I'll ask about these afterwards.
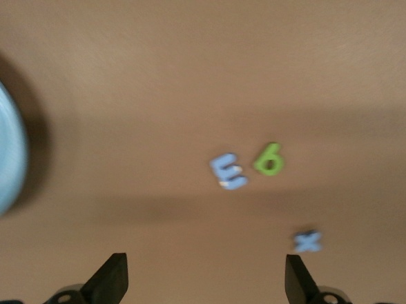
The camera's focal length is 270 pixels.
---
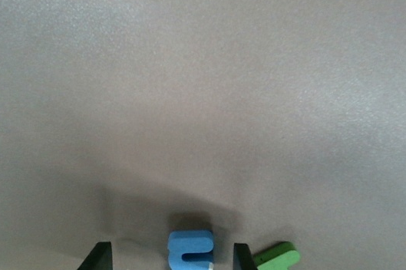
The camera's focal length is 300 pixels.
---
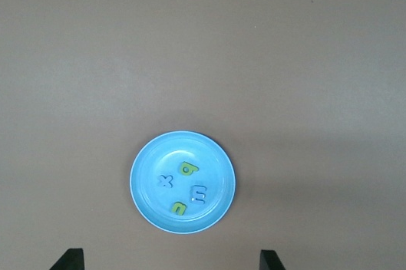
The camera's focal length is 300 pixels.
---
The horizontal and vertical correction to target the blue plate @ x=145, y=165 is 0.08 m left and 0.01 m up.
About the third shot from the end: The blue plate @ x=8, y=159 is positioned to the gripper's left.
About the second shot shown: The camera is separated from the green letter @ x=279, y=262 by 0.16 m.
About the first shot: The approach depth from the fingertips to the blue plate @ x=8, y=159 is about 0.11 m.
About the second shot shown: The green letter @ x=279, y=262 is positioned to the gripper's right.
